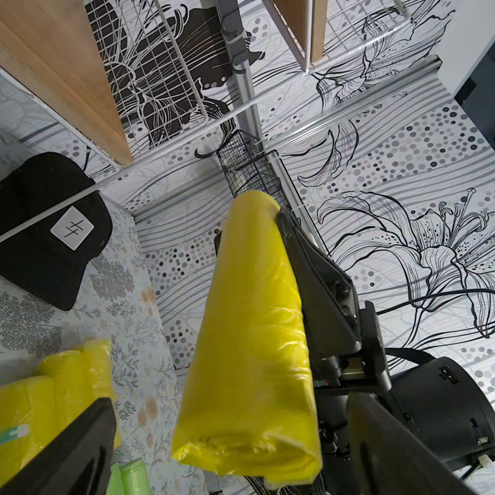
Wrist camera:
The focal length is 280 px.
1. Someone says the yellow roll at column 246, row 423 is farther from the camera than the black cap at column 43, row 258. Are they right?
no
2. Held up as a printed transparency and seen from its printed side, which side of the yellow roll at column 246, row 423 would the green roll at column 133, row 470 be on, right or left?
left
3. A robot computes the horizontal offset from the yellow roll at column 246, row 423 to the black cap at column 43, row 258 in image pixels, with x increasing rightward. Is that offset negative or positive?
negative
4. Would a depth camera at this viewpoint give the yellow roll at column 246, row 423 a greater depth reading than the green roll at column 133, row 470?
no
5. Which of the two gets the larger horizontal pixel coordinate, the green roll at column 133, row 470 or the black cap at column 43, row 258?
the green roll
